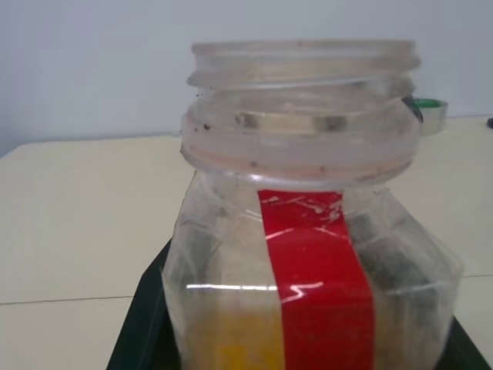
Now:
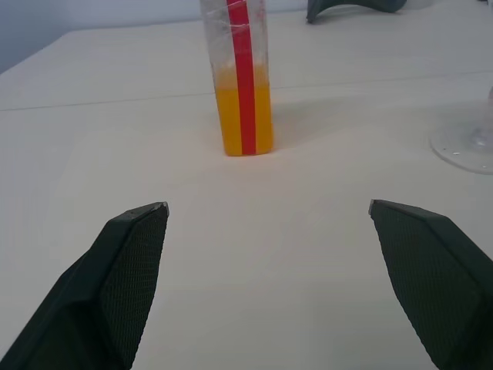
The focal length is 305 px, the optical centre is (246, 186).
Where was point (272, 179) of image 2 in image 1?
out of view
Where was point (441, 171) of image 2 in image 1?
out of view
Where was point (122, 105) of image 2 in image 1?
[23, 318]
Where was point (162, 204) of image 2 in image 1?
on the gripper
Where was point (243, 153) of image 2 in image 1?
out of view
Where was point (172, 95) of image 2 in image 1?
[110, 297]
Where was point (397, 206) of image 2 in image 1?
on the gripper
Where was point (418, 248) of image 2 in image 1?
on the gripper
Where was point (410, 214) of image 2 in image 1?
on the gripper
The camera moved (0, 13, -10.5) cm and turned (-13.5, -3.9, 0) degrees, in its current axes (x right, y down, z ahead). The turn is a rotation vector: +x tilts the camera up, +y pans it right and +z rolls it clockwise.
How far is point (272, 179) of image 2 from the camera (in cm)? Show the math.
Match in image 1: out of view, so can't triangulate
Depth by eye: about 22.2 cm
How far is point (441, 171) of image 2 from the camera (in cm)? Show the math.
Match in image 1: out of view, so can't triangulate
Depth by eye: about 21.3 cm
